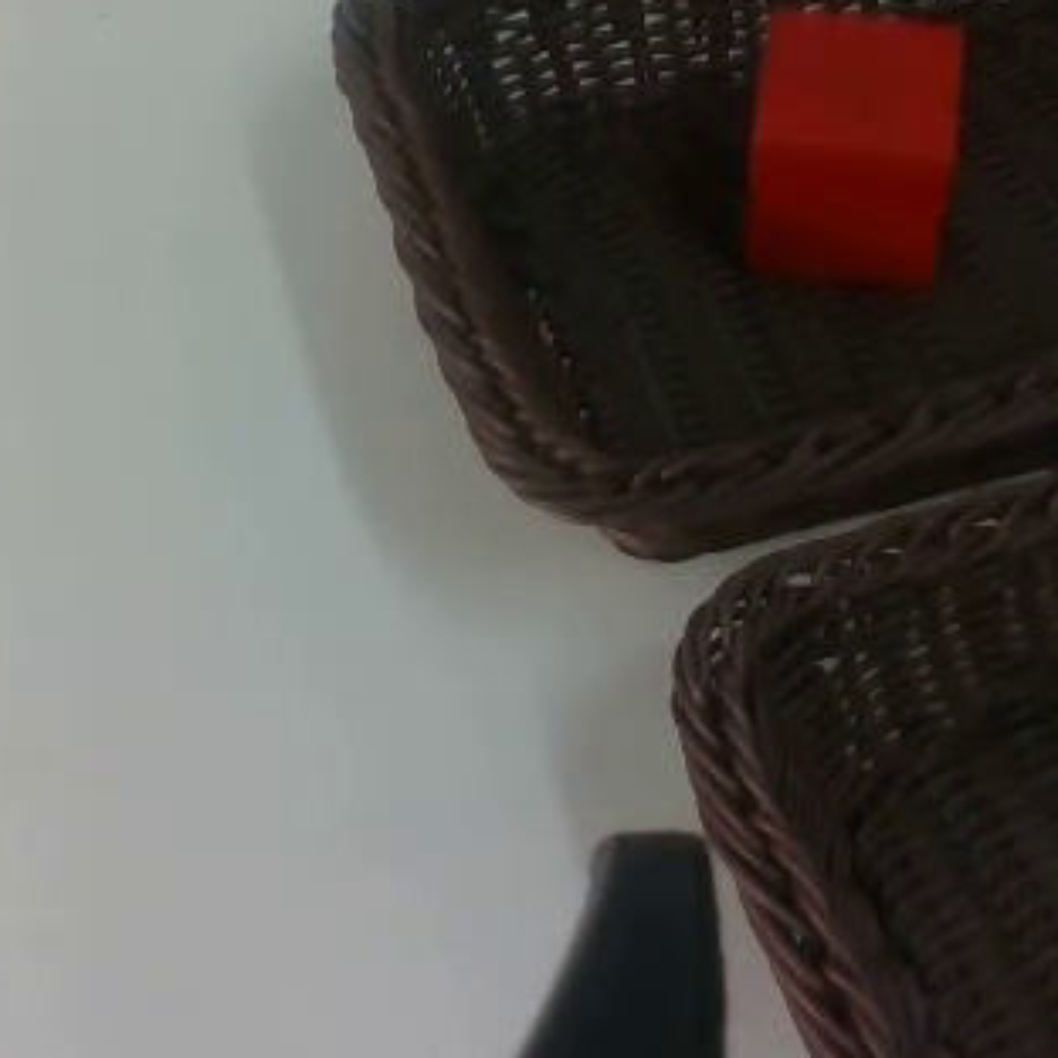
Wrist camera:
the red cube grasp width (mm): 50
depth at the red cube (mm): 508
